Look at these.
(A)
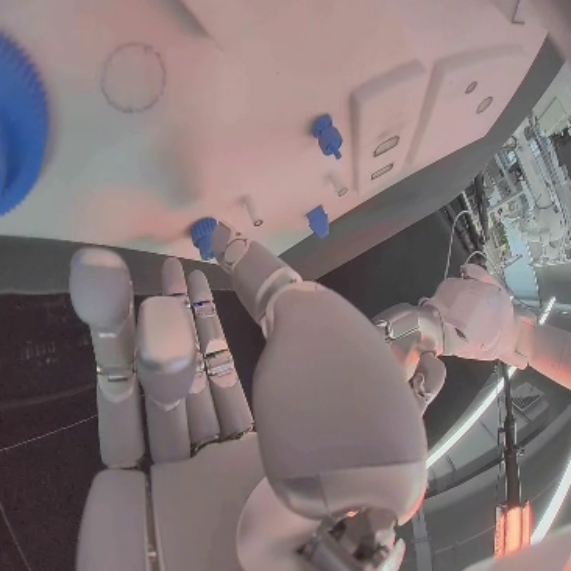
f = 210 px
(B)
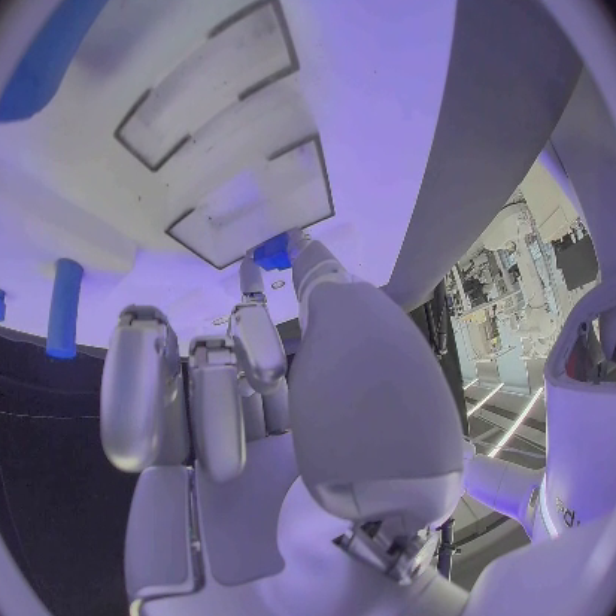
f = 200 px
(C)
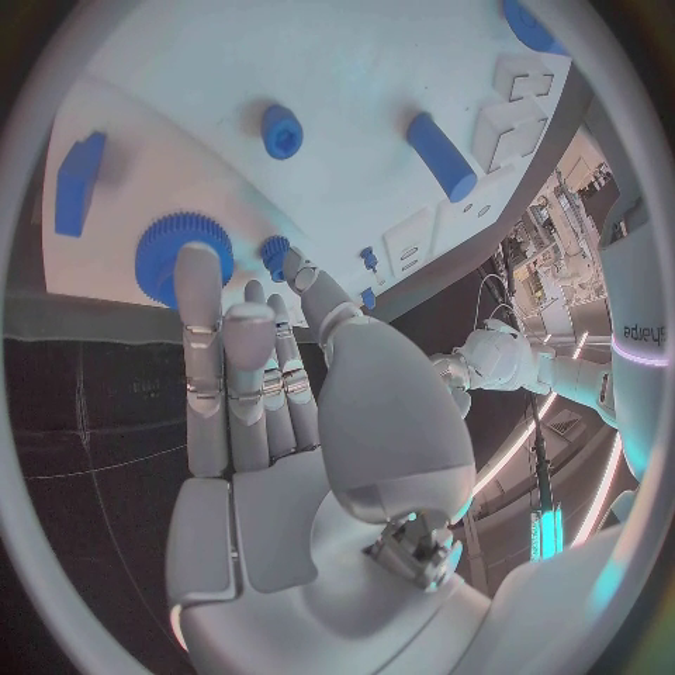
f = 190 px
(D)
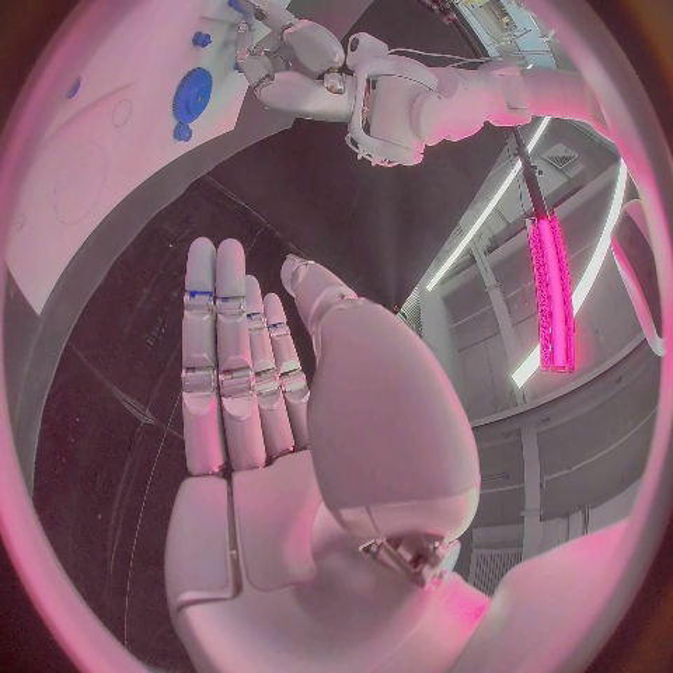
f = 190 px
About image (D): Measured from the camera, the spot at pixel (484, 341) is 203.1 cm away.
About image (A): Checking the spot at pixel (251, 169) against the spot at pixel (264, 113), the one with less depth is the spot at pixel (264, 113).
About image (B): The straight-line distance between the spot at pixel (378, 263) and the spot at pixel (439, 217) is 7.4 cm.
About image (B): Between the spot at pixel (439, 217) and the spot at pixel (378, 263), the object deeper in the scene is the spot at pixel (378, 263).
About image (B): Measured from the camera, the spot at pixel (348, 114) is 6.9 cm away.
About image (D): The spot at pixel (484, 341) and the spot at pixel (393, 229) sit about 204.8 cm from each other.
